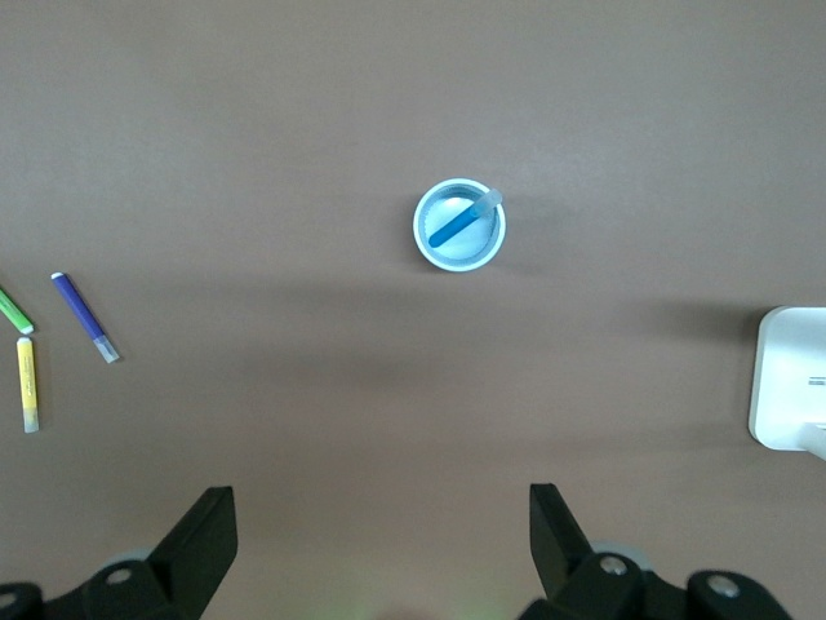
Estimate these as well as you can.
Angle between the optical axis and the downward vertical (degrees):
13
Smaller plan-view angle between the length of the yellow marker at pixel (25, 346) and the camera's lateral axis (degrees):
84
